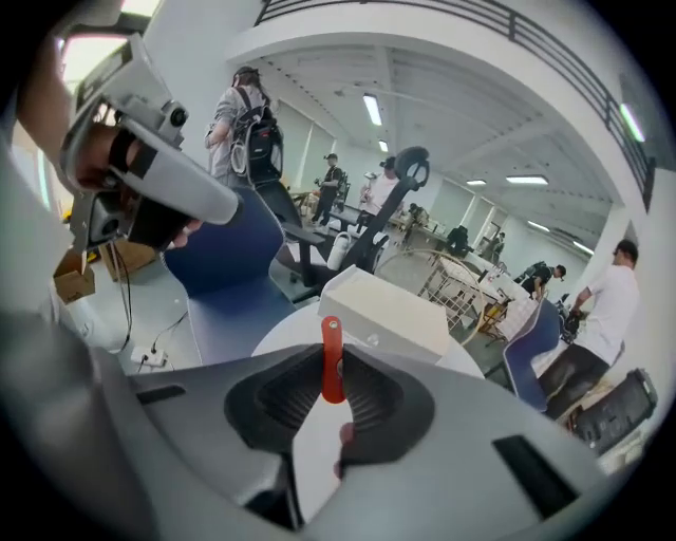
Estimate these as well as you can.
If you measured from the camera, how much farther would point [314, 133] be than point [453, 293]?
approximately 2059mm
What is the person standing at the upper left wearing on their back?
a backpack
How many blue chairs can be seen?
There are two blue chairs.
Is point [411, 353] nearer than 400mm to the camera or not? Return a boolean.
true
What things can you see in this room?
There are several people, blue chairs, a black office chair, a white box on a round white table, brown cardboard boxes, a power strip, ceiling lights and a slim red object with a hole in its end.
What depth does the camera see the point @ [333, 360] at?
approximately 98mm
Point [271, 322] — depth?
approximately 547mm
